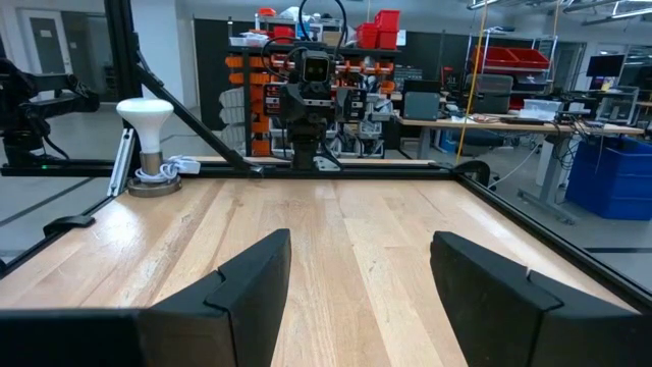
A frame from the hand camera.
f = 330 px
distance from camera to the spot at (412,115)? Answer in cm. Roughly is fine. Depth: 228 cm.
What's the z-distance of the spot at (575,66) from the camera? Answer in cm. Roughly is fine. 493 cm, roughly.
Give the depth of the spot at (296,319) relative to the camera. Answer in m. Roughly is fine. It's 0.34 m away.
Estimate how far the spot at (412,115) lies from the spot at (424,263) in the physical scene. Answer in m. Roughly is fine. Just about 1.98 m.
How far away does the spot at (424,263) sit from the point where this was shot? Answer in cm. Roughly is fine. 44 cm.
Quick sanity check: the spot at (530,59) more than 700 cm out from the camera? No
